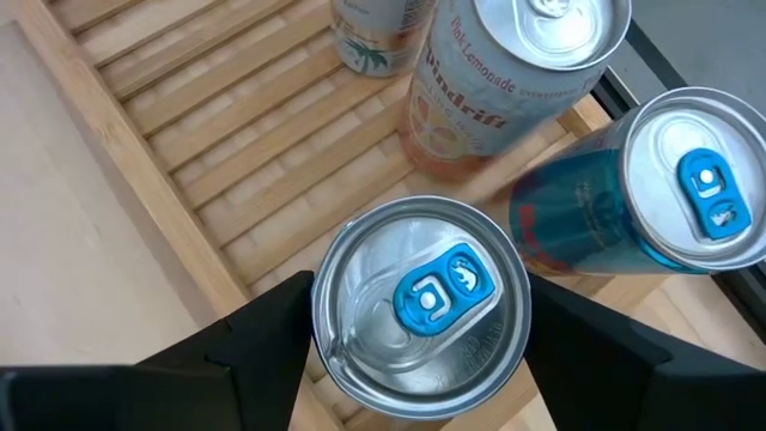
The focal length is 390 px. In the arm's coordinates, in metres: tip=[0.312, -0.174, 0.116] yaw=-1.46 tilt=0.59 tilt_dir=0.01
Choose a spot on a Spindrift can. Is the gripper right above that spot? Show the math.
Spindrift can: at (503, 83)
Where the gripper would land: (417, 284)
Error right in the picture ≈ 0.032 m
Error up in the picture ≈ 0.068 m
Picture right, in the arm's axes = (cos(yaw), sin(yaw)) = (cos(-1.46), sin(-1.46)) = (0.111, -0.994)
Picture up, in the arm's axes = (-sin(yaw), cos(yaw)) = (0.994, 0.111)
Move = error right × picture right + error up × picture up = 0.032 × (0.111, -0.994) + 0.068 × (0.994, 0.111) = (0.071, -0.024) m
Goal = tip + move = (0.312, -0.174) + (0.071, -0.024) = (0.383, -0.198) m
Distance to move = √(0.071² + (-0.024)²) = 0.075 m
Lined up (within 0.02 m)? 0.075 ≥ 0.02, so no
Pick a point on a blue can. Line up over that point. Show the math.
Blue can: at (652, 196)
Where the gripper would land: (417, 284)
Error right in the picture ≈ 0.064 m
Error up in the picture ≈ 0.024 m
Picture right, in the arm's axes = (cos(yaw), sin(yaw)) = (cos(-1.46), sin(-1.46)) = (0.111, -0.994)
Picture up, in the arm's axes = (-sin(yaw), cos(yaw)) = (0.994, 0.111)
Move = error right × picture right + error up × picture up = 0.064 × (0.111, -0.994) + 0.024 × (0.994, 0.111) = (0.031, -0.061) m
Goal = tip + move = (0.312, -0.174) + (0.031, -0.061) = (0.343, -0.235) m
Distance to move = √(0.031² + (-0.061)²) = 0.068 m
Lined up to begin with (within 0.02 m)? 0.068 ≥ 0.02, so no
